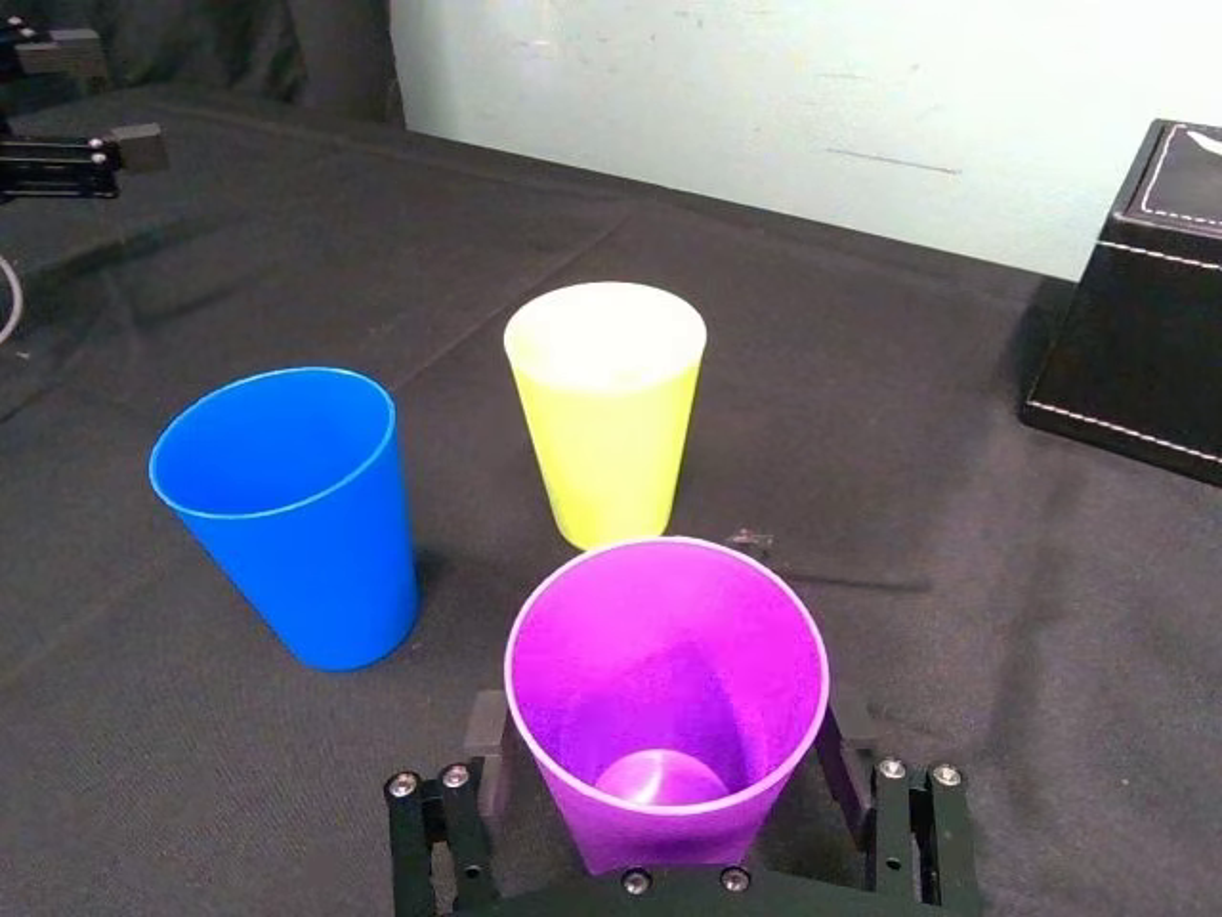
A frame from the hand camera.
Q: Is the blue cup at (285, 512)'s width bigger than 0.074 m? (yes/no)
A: No.
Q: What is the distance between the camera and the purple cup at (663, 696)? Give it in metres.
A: 0.190 m.
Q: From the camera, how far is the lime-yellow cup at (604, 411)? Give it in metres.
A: 0.220 m.
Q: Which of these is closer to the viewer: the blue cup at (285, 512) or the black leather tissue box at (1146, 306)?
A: The blue cup.
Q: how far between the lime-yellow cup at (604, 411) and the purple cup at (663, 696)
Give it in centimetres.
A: 8.1 cm.
